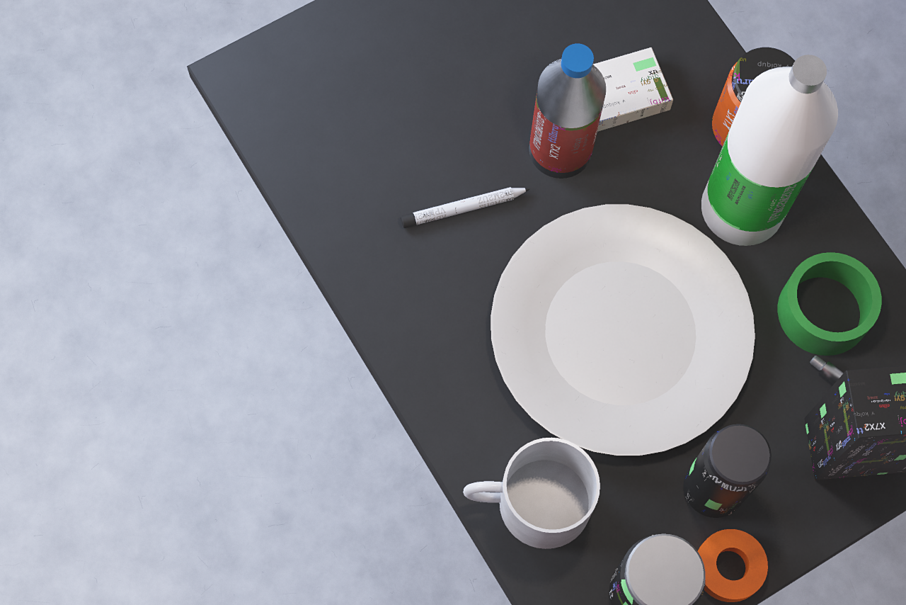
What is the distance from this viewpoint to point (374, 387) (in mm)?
2498

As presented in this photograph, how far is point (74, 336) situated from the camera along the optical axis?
8.261 feet

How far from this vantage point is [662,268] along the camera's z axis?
64.79 inches

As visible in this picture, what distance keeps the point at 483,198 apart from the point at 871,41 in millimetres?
1299

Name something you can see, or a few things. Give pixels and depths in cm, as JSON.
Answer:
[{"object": "marker", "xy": [461, 206], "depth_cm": 165.7}, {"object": "mug", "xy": [543, 492], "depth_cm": 156.8}]

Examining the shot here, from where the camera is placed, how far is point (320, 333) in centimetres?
252.6

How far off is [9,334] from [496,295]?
117.4 cm

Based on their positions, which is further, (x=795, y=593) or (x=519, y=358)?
(x=795, y=593)

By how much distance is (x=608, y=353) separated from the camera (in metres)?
1.617

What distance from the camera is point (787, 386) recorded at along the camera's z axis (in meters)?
1.612

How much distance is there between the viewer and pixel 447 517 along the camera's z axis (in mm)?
2432

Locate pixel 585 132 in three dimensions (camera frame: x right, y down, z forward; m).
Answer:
(0.133, -0.170, 1.584)

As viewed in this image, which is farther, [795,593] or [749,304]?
[795,593]

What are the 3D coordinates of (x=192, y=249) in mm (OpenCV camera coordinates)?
(-423, -85, 2569)

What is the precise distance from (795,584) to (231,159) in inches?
44.45

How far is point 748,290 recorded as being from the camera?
1.645 meters

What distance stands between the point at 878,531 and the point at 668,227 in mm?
996
